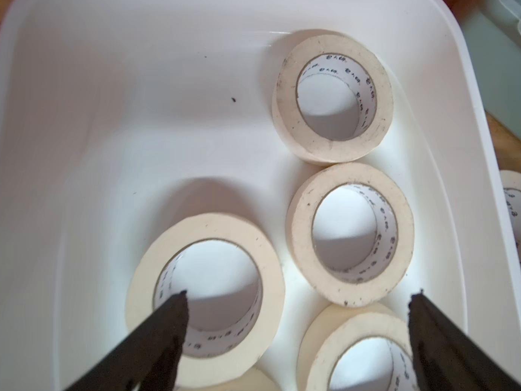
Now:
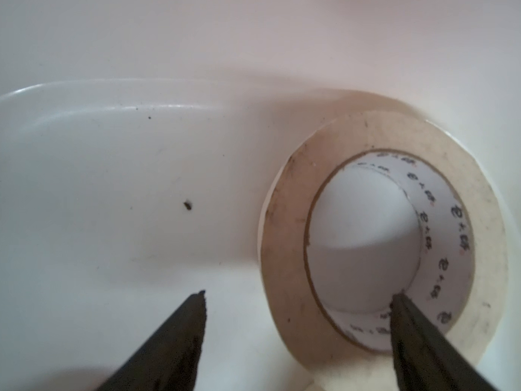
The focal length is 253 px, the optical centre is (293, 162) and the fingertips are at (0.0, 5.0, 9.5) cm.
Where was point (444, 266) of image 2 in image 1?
[366, 112]
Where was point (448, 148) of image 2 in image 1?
[361, 50]
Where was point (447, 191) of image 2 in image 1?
[362, 71]
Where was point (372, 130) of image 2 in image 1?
[322, 44]
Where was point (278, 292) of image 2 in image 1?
[286, 116]
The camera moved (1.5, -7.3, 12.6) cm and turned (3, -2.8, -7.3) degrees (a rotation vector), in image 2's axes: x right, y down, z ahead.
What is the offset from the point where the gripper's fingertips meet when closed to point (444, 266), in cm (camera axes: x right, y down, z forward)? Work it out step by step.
Match in image 1: (366, 112)
Lens distortion: small, but non-square pixels can throw off triangulation
Depth by eye ~ 13.0 cm
Right of the camera ~ 7.7 cm
Down from the camera ~ 5.0 cm
Offset = (right, down, depth) - fingertips = (7.7, 5.0, 13.0) - (0.0, 5.0, 9.5) = (7.7, 0.0, 3.5) cm
Is that point where the fingertips would close? no
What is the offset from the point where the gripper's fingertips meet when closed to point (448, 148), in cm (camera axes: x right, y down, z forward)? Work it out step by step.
Match in image 1: (361, 50)
Lens distortion: small, but non-square pixels can throw off triangulation
Depth by eye ~ 12.2 cm
Right of the camera = (x - centre x) * depth / focal length = (448 - 293) * 12.2 / 253 = 7.5 cm
Down from the camera = (y - centre y) * depth / focal length = (148 - 162) * 12.2 / 253 = -0.7 cm
Offset = (right, down, depth) - fingertips = (7.5, -0.7, 12.2) - (0.0, 5.0, 9.5) = (7.5, -5.7, 2.7) cm
Is that point where the fingertips would close? no
